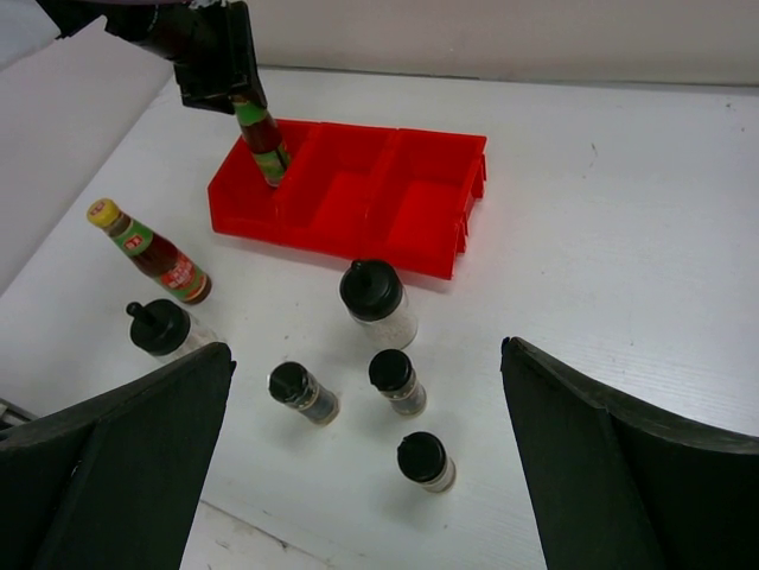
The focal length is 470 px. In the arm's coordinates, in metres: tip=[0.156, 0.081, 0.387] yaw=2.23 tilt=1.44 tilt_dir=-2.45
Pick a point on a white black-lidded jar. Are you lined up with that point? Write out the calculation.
White black-lidded jar: pixel (372, 291)
Where the gripper would land, going straight down: (469, 504)
Error right in the picture ≈ -0.066 m
Error up in the picture ≈ 0.181 m
Picture right, in the arm's axes = (cos(yaw), sin(yaw)) = (cos(2.23), sin(2.23)) = (-0.612, 0.790)
Picture up, in the arm's axes = (-sin(yaw), cos(yaw)) = (-0.790, -0.612)
Move = error right × picture right + error up × picture up = -0.066 × (-0.612, 0.790) + 0.181 × (-0.790, -0.612) = (-0.103, -0.163) m
New position = tip + move = (0.156, 0.081) + (-0.103, -0.163) = (0.053, -0.082) m
Length of the move = √((-0.103)² + (-0.163)²) = 0.193 m
Lined up (within 0.02 m)? 0.193 ≥ 0.02, so no
